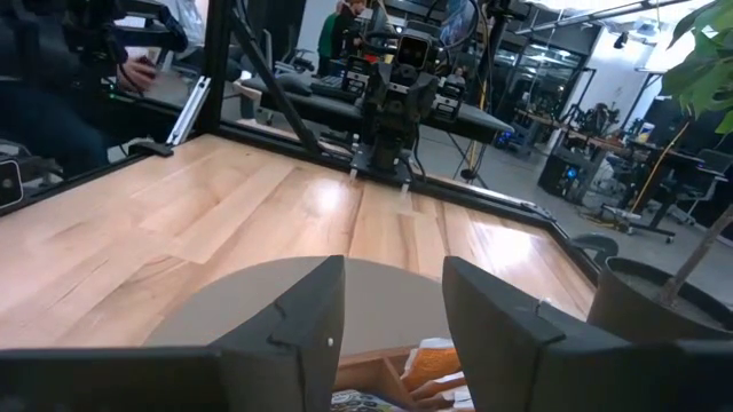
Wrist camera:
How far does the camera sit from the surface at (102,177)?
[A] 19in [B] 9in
A

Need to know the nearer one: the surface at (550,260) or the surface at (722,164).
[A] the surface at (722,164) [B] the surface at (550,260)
B

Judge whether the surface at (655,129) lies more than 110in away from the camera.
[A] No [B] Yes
B

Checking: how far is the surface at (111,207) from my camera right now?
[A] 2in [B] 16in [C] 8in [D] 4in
B

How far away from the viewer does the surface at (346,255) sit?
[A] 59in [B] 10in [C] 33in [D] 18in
D

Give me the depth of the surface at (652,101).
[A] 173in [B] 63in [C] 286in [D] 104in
A

